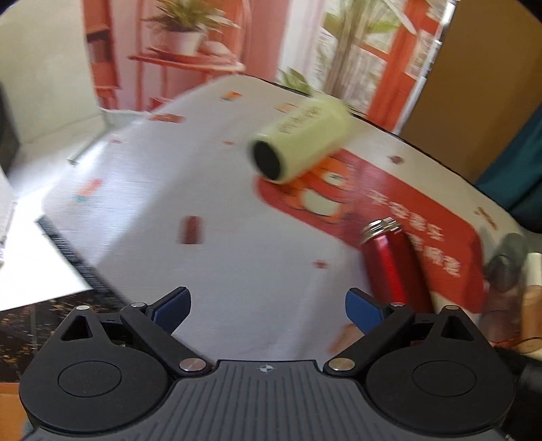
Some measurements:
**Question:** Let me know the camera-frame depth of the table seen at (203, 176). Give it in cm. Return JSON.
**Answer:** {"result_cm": 30.8}

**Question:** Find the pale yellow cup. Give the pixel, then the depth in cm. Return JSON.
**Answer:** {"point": [301, 139], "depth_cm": 27.8}

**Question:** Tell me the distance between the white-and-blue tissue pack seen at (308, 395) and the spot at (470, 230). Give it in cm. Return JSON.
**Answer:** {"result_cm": null}

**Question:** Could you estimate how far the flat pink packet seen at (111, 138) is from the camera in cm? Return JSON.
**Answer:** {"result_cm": null}

